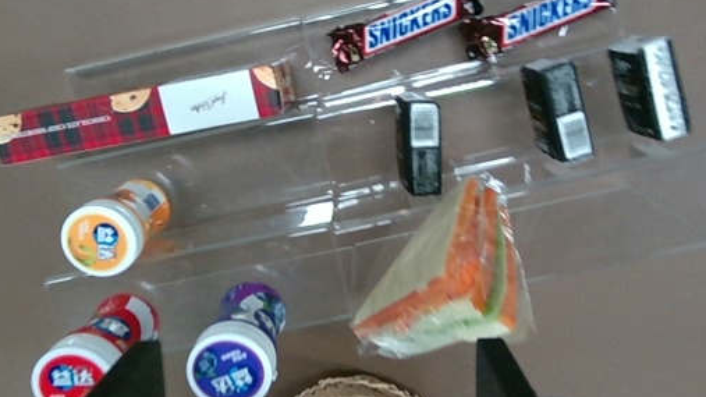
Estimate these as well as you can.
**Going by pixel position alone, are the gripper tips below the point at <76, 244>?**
Yes.

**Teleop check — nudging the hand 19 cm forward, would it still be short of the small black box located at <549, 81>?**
Yes

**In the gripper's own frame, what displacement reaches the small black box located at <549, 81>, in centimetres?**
Shift 14.6 cm right, 7.9 cm up and 24.4 cm forward.

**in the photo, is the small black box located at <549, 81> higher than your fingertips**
Yes.

